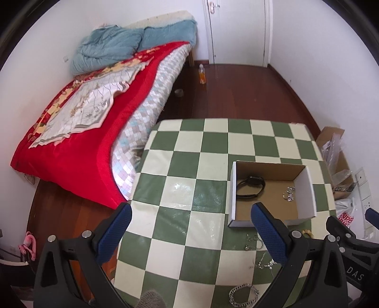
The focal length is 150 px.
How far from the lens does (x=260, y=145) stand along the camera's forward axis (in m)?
0.387

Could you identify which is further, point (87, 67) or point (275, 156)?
point (87, 67)

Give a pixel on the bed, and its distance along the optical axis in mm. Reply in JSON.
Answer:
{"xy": [94, 132], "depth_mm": 429}

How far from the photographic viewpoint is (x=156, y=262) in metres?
0.251

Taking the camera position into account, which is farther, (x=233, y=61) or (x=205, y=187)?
(x=233, y=61)

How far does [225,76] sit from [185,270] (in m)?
1.910

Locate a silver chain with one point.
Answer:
(289,194)

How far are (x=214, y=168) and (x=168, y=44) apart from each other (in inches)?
66.01

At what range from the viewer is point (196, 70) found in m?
1.773

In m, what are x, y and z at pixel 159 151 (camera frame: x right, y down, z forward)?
(-0.090, -0.028, 0.421)

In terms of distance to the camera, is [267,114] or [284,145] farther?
[267,114]

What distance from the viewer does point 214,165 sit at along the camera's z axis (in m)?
0.371

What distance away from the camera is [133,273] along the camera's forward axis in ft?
0.773

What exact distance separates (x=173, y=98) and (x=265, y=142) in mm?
1227

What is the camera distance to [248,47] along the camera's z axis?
1.544m

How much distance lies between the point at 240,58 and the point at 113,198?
2373 mm

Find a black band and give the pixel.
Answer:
[250,187]

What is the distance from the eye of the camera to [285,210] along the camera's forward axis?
0.273m

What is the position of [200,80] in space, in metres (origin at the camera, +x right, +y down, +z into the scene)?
(0.115, -0.916, 1.491)

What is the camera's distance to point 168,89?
2.353 ft

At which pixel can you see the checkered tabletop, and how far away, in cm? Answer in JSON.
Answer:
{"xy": [189, 165], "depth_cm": 38.0}
